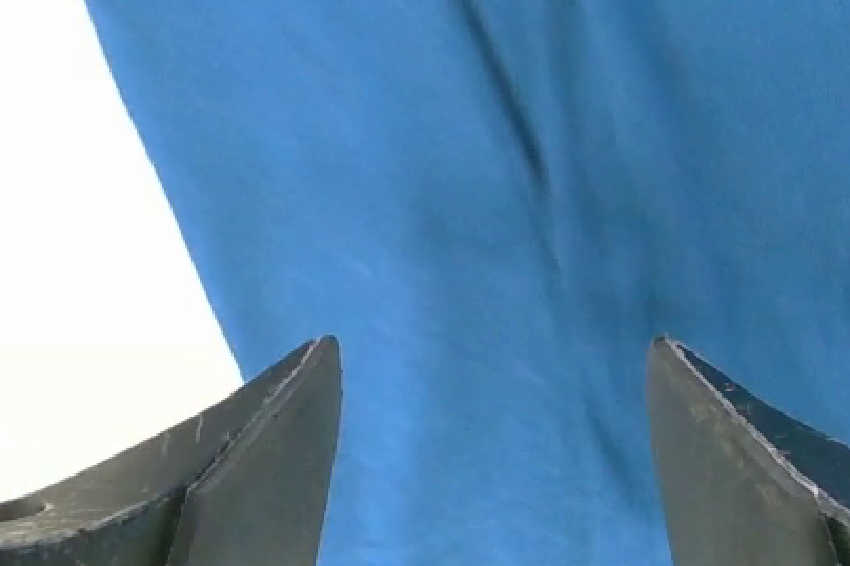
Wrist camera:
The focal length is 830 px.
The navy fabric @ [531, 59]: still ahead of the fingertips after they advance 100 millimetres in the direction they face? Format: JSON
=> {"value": false}
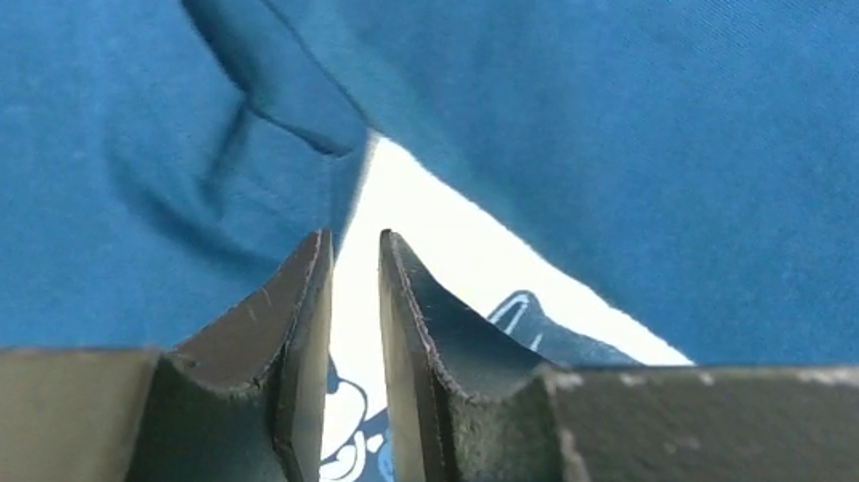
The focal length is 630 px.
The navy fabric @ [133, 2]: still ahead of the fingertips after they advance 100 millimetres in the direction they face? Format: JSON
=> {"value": false}
